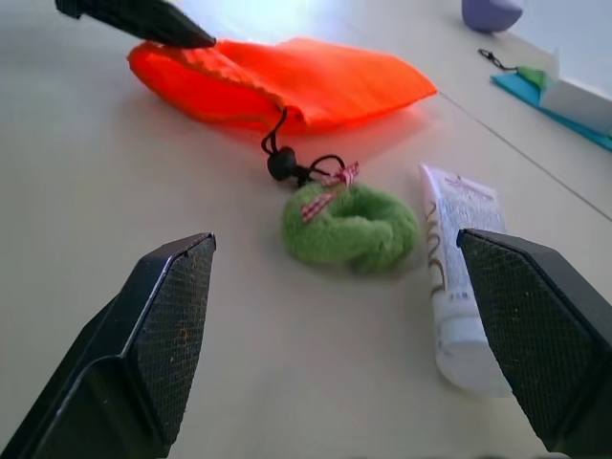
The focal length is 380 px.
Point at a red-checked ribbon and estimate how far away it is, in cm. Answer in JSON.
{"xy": [345, 176], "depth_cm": 20.3}
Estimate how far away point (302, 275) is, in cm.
17.4
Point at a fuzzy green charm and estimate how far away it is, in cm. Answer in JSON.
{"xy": [366, 229], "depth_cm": 17.3}
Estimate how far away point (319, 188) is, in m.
0.193
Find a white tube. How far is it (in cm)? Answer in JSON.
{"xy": [457, 203], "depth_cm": 21.5}
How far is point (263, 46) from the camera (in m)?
0.272
